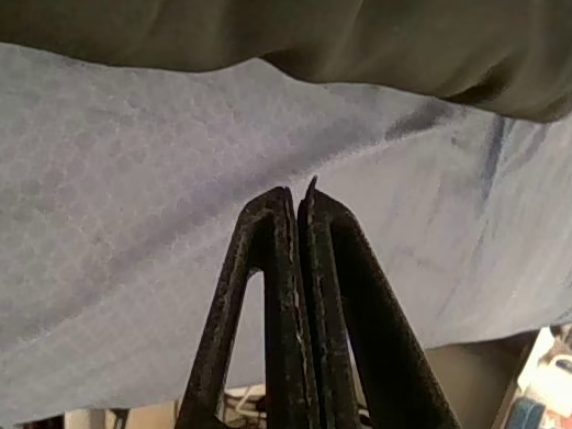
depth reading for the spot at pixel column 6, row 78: 183 mm
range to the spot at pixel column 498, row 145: 529 mm
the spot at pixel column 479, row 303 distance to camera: 684 mm
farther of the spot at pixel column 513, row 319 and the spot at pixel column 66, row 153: the spot at pixel column 513, row 319
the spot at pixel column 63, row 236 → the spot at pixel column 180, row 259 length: 61 mm
